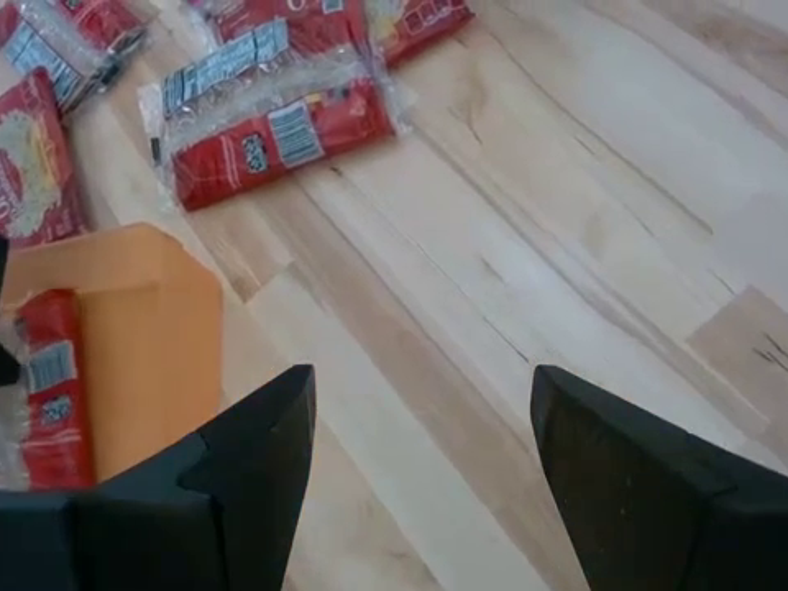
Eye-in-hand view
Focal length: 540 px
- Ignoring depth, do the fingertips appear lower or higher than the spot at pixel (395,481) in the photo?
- Higher.
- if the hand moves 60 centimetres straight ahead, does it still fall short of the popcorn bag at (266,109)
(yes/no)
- No.
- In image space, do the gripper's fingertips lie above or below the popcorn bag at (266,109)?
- Below.
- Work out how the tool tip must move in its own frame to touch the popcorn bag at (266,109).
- Left 0.082 metres, up 0.051 metres and forward 0.267 metres.
